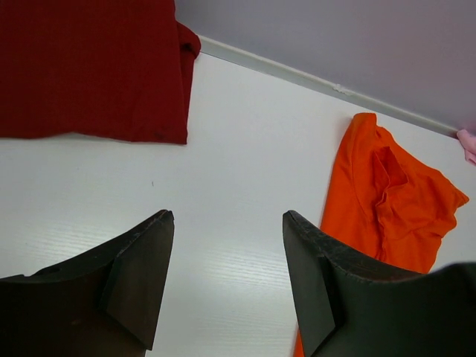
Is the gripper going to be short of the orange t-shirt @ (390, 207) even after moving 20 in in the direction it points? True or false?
false
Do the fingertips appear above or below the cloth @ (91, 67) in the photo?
below
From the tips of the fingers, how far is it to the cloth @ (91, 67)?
13.3 in
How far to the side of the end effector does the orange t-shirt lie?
right: 10.5 in
